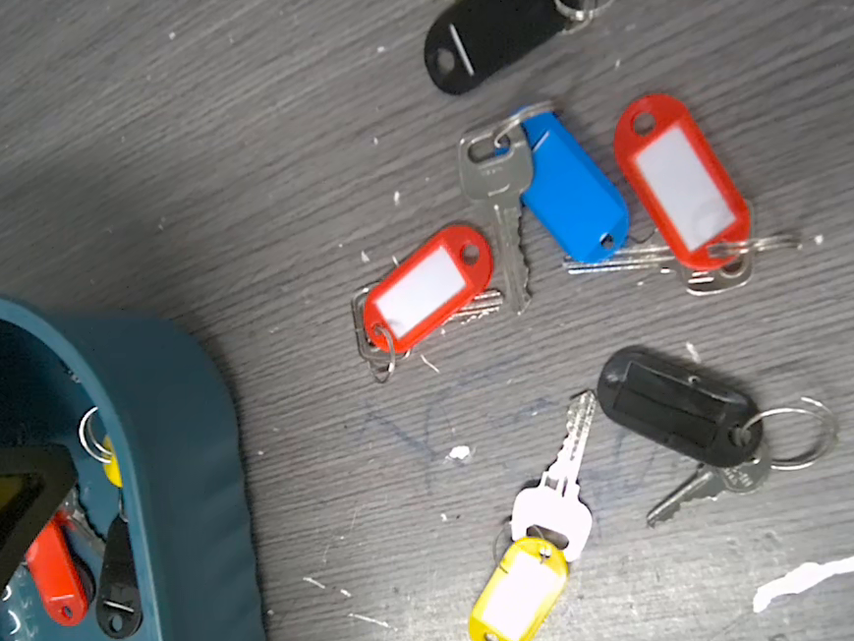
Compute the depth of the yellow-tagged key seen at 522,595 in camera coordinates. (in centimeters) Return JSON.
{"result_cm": 22.4}
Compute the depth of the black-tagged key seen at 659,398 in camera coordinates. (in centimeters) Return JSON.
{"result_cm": 19.8}
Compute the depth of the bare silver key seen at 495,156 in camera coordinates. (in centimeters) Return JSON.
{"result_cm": 20.2}
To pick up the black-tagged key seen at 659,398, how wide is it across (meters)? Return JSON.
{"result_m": 0.023}
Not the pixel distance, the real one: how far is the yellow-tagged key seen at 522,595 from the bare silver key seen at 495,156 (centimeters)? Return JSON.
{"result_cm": 13.3}
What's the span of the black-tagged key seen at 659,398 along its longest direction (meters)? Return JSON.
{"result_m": 0.049}
